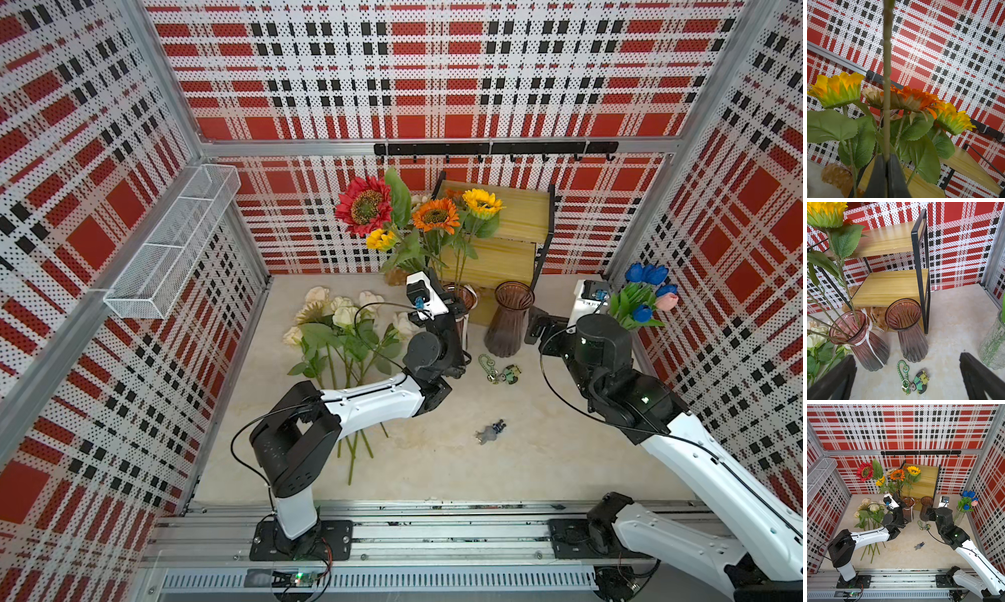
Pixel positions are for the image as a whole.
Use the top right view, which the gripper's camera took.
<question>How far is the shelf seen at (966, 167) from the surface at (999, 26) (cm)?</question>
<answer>approx. 52.7 centimeters</answer>
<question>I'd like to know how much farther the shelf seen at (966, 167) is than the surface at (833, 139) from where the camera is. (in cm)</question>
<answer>approx. 14.6 centimeters</answer>
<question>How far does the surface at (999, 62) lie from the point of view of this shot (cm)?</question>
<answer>approx. 53.1 centimeters</answer>
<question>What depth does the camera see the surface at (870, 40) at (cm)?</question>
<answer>approx. 44.0 centimeters</answer>
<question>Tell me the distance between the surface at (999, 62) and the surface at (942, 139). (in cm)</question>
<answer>approx. 45.2 centimeters</answer>
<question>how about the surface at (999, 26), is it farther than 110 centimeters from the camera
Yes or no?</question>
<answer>no</answer>
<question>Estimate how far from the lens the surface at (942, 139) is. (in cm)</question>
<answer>approx. 27.0 centimeters</answer>
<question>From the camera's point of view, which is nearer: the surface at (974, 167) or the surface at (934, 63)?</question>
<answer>the surface at (974, 167)</answer>
